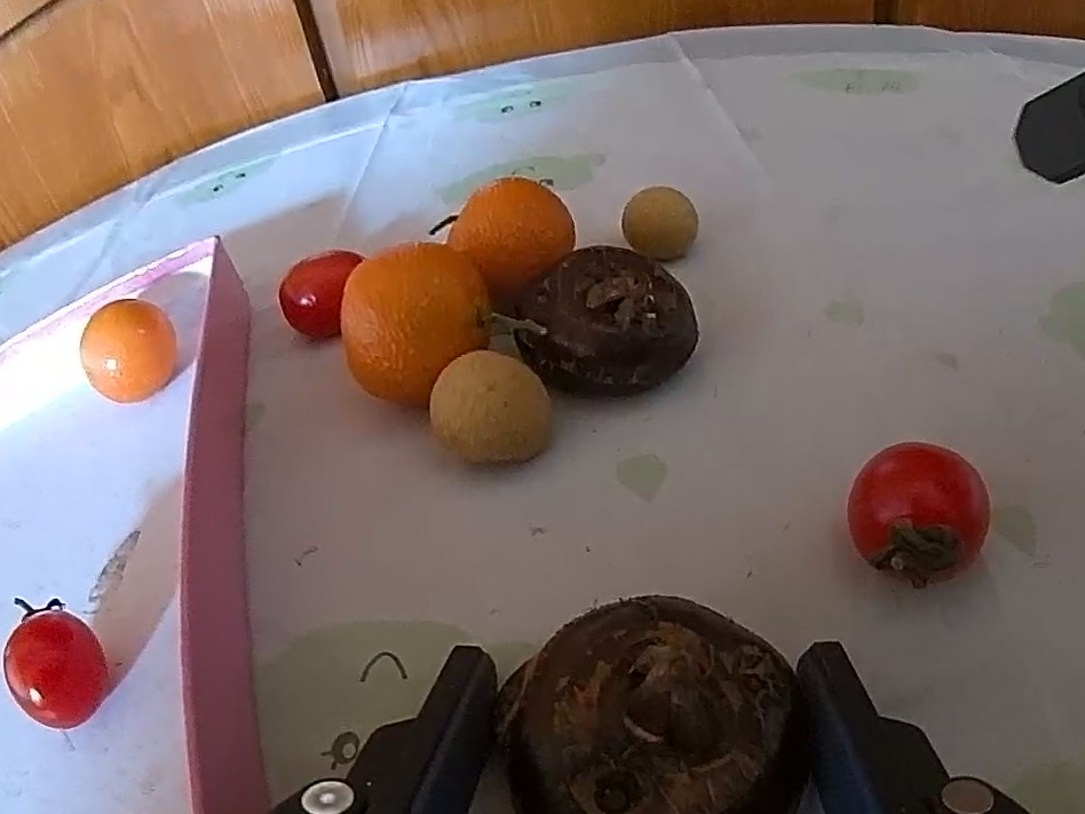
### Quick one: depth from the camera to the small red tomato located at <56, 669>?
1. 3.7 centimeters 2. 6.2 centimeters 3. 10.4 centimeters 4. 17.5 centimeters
3. 10.4 centimeters

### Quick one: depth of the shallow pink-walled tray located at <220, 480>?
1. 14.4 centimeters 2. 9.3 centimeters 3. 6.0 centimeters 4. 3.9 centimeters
1. 14.4 centimeters

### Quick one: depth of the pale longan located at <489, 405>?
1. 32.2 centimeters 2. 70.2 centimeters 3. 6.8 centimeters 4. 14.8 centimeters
4. 14.8 centimeters

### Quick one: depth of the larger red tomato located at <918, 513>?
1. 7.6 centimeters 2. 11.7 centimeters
2. 11.7 centimeters

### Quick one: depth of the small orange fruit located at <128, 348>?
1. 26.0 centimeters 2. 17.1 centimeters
2. 17.1 centimeters

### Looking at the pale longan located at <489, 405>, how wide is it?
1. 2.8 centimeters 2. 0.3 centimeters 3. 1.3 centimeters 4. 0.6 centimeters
1. 2.8 centimeters

